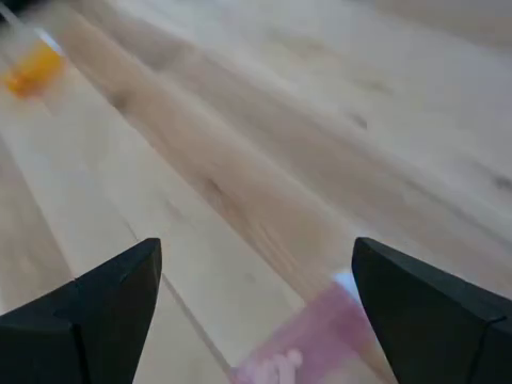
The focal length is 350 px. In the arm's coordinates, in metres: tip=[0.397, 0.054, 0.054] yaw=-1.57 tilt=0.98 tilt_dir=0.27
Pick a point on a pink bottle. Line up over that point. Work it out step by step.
Pink bottle: pixel (308, 340)
Spot straight below the gripper: (297, 301)
Gap right in the picture ≈ 0.003 m
Gap up in the picture ≈ -0.017 m
Picture right, in the arm's axes = (cos(yaw), sin(yaw)) = (cos(-1.57), sin(-1.57)) = (0.001, -1.000)
Picture up, in the arm's axes = (-sin(yaw), cos(yaw)) = (1.000, 0.001)
Move = gap right · picture right + gap up · picture up = 0.003 · (0.001, -1.000) + (-0.017) · (1.000, 0.001) = (-0.017, -0.003) m
Goal = tip + move = (0.397, 0.054) + (-0.017, -0.003) = (0.380, 0.051) m
Length of the move = √((-0.017)² + (-0.003)²) = 0.017 m
Lined up already (within 0.02 m)? 0.017 < 0.02, so yes
